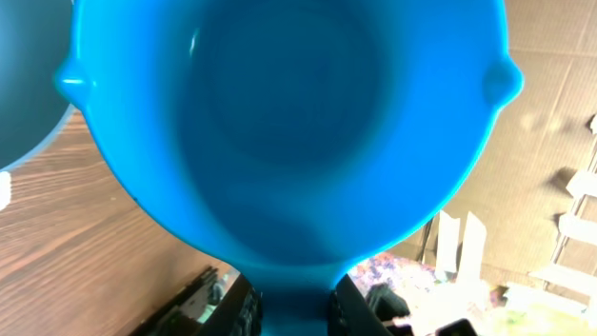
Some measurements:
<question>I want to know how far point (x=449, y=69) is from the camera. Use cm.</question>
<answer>8.1</answer>
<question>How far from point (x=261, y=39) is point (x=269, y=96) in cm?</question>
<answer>1.8</answer>
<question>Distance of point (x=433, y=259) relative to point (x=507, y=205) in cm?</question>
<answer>24.9</answer>
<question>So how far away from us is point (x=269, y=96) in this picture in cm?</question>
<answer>10.4</answer>
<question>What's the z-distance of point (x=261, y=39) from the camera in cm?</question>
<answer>9.9</answer>
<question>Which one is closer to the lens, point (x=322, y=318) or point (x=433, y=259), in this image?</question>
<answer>point (x=322, y=318)</answer>
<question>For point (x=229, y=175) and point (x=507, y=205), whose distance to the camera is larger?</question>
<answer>point (x=507, y=205)</answer>
